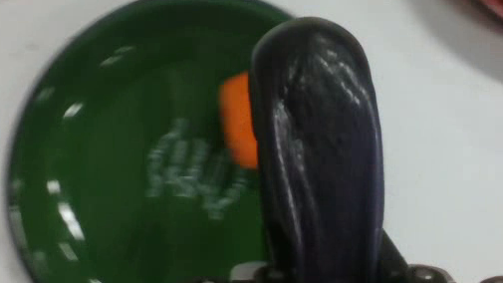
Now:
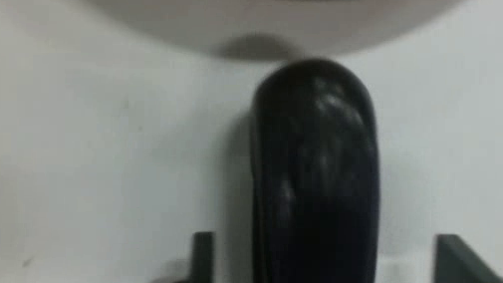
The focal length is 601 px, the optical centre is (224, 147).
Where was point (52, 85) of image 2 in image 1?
[417, 81]
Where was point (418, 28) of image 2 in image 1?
out of view
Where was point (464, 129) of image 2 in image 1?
out of view
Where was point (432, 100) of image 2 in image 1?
out of view
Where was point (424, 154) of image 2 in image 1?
out of view
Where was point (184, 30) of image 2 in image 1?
out of view
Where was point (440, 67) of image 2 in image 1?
out of view
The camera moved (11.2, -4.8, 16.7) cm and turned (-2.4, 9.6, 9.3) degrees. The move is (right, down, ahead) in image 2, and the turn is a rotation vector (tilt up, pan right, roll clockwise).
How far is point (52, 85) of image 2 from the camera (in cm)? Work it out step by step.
Match in image 1: (417, 81)
Lens distortion: small
Corrected for the turn = (417, 81) rotated by (2.4, -9.6, -9.3) degrees = (297, 37)
Disparity in x = 297 - 52 = 245 px
Pixels from centre = 297 - 224 = 73 px
Depth = (focal length * move right - pixels from centre * move ahead) / disparity = (601 * 11.2 - 73 * 16.7) / 245 = (6731.2 - 1219.1) / 245 = 5512.1 / 245 = 22.5 cm
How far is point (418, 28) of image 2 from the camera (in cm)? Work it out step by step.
Match in image 1: out of view, so can't triangulate
Depth by eye ~ 23.7 cm
